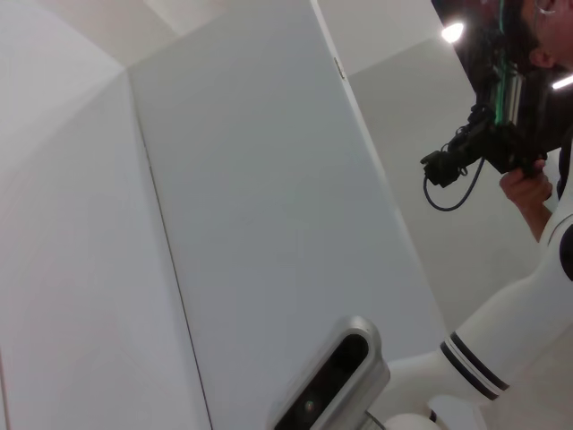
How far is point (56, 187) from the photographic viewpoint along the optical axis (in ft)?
2.41

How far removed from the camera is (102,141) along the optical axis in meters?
0.89

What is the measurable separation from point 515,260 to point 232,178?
45.07 inches

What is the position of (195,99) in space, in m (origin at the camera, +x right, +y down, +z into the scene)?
(-0.157, -0.217, 1.008)

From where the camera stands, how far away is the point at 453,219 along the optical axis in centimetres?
181.1

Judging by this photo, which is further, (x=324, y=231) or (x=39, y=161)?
(x=324, y=231)

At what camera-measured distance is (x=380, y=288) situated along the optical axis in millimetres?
823

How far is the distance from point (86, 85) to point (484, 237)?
1.33 m

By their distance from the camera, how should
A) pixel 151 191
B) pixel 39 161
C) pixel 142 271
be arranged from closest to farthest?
pixel 39 161
pixel 142 271
pixel 151 191

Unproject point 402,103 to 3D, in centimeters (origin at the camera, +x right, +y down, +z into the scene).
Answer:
(43.8, -41.1, 196.8)

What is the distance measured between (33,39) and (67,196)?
9.92 inches

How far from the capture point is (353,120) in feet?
2.93

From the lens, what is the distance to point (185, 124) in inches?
39.61

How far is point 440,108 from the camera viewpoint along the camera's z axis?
1918 millimetres

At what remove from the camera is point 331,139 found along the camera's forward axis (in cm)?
89.6

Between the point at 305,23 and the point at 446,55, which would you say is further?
the point at 446,55

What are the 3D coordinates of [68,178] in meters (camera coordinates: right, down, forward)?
(-0.296, -0.054, 0.766)

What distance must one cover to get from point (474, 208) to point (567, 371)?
0.55 meters

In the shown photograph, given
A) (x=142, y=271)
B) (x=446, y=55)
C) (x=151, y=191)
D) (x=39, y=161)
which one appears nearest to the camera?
(x=39, y=161)

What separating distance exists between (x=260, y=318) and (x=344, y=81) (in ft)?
1.39

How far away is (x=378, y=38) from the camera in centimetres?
205.9

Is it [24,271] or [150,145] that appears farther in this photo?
[150,145]

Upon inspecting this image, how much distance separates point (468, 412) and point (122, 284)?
0.51 meters
